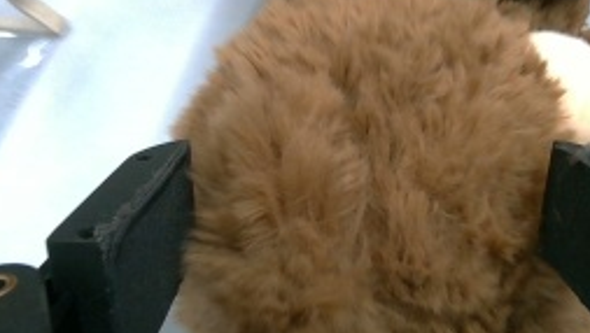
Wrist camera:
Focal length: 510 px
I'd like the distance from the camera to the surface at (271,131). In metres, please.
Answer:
The surface at (271,131) sits about 0.097 metres away.
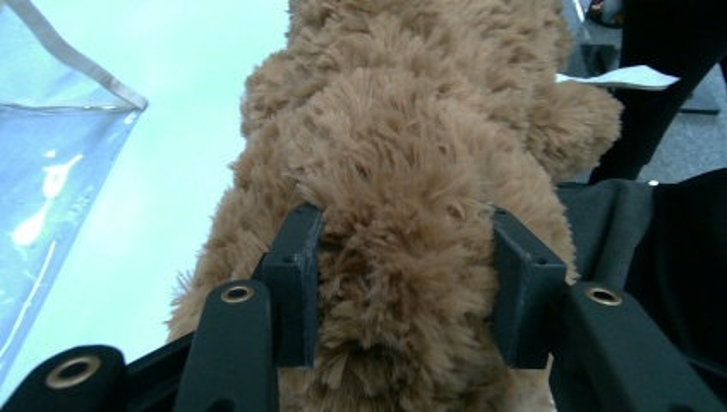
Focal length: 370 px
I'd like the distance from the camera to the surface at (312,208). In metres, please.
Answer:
The surface at (312,208) sits about 0.093 metres away.
